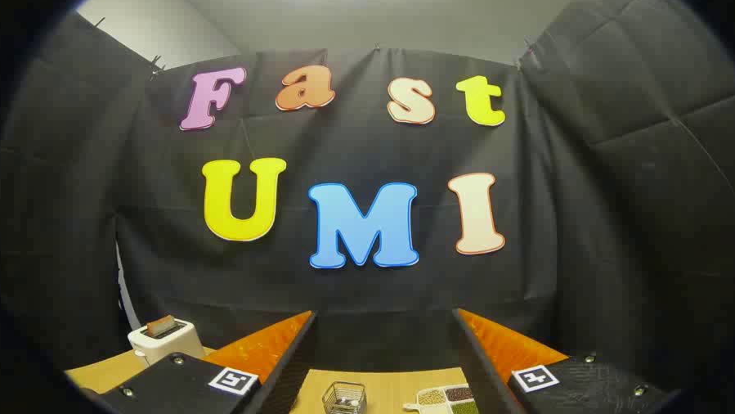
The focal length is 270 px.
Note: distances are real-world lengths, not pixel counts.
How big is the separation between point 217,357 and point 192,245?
0.915 m

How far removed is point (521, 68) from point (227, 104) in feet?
4.215

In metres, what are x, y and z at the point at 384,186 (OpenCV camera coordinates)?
(0.054, -0.073, 0.846)

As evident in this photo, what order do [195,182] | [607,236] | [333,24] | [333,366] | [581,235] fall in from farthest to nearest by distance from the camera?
[333,24]
[195,182]
[333,366]
[581,235]
[607,236]

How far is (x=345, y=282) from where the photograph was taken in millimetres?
789

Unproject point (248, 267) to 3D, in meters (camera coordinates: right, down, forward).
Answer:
(-0.391, 0.221, 0.794)

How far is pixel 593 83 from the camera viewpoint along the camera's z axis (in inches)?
19.99

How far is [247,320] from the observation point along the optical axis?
759mm

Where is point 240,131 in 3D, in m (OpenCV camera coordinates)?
(-0.473, -0.319, 0.880)

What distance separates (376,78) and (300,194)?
595mm

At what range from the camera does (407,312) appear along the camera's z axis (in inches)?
30.17

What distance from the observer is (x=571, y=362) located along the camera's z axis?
61 millimetres

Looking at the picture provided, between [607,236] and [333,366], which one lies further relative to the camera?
[333,366]

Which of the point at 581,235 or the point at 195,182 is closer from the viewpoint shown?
the point at 581,235

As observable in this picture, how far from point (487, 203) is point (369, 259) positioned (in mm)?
437

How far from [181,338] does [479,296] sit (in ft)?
2.932

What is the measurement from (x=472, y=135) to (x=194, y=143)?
1066 mm

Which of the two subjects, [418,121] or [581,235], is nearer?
[581,235]

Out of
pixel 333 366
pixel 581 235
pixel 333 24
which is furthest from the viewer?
pixel 333 24

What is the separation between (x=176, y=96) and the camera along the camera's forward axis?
907mm

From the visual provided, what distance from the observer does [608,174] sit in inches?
20.42

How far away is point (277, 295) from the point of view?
0.779 m

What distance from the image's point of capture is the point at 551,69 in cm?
70.4
